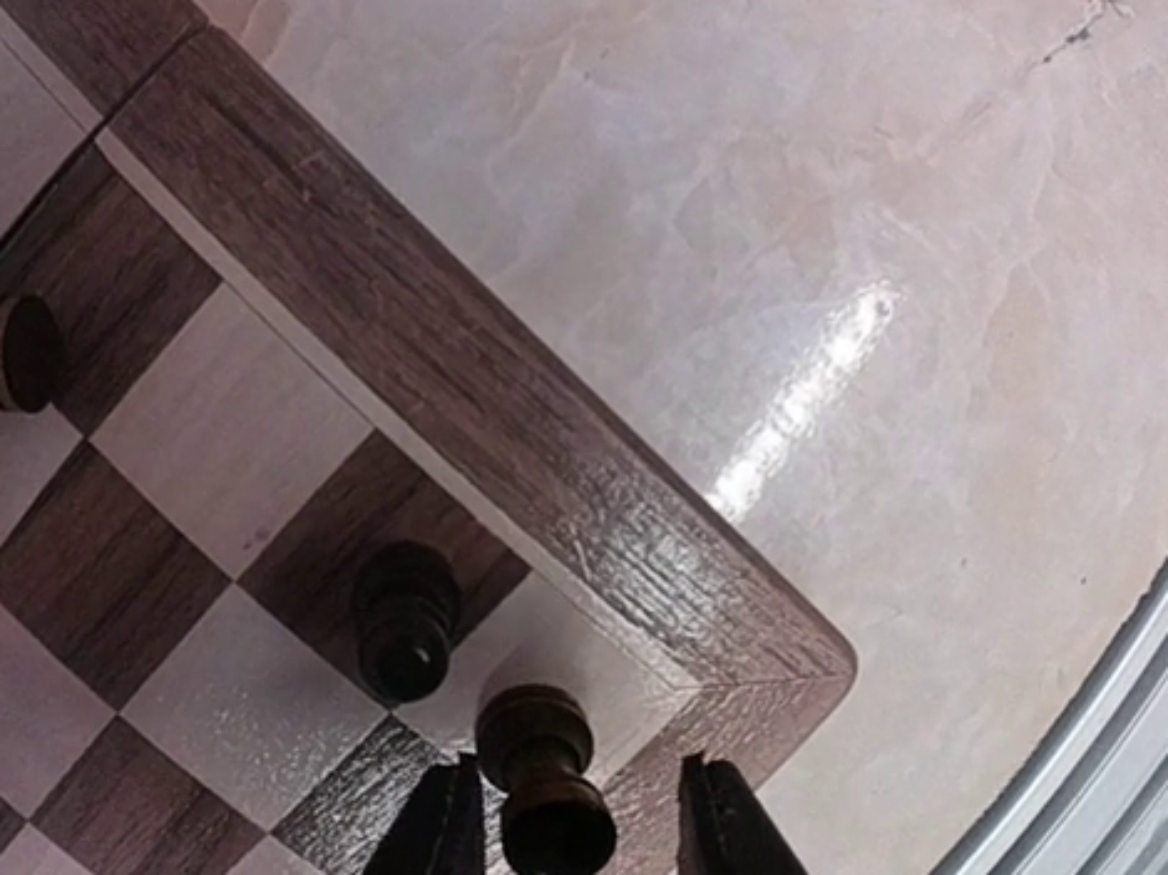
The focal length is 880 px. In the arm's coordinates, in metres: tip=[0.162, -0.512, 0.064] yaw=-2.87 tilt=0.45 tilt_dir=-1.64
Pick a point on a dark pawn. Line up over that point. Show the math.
Dark pawn: at (408, 597)
Spot straight below the gripper: (580, 799)
Gap right in the image ≈ -0.019 m
Gap up in the image ≈ 0.022 m
Image right, in the arm's axes = (cos(yaw), sin(yaw)) = (cos(-2.87), sin(-2.87)) = (-0.963, -0.268)
Image up, in the arm's axes = (-sin(yaw), cos(yaw)) = (0.268, -0.963)
Move = gap right × image right + gap up × image up = -0.019 × (-0.963, -0.268) + 0.022 × (0.268, -0.963) = (0.024, -0.016) m
Target = tip + move = (0.162, -0.512) + (0.024, -0.016) = (0.186, -0.528) m
Distance to move = √(0.024² + (-0.016)²) = 0.029 m
Lined up before moving (within 0.02 m)? 0.029 ≥ 0.02, so no
